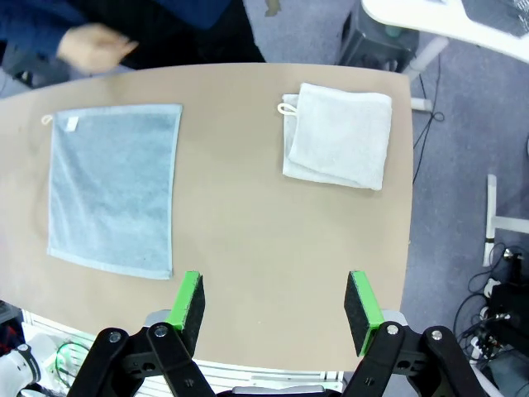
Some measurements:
1. how wide the cream-white towel at (339, 136) is?
A: 11 centimeters
B: 19 centimeters
B: 19 centimeters
2. What's the range from the camera to the cream-white towel at (339, 136)?
A: 50 centimeters
B: 30 centimeters
C: 81 centimeters
D: 19 centimeters
A: 50 centimeters
3. Give the depth of the pale blue towel at (116, 186) relative to the camera.
A: 26 centimeters
B: 56 centimeters
C: 123 centimeters
B: 56 centimeters
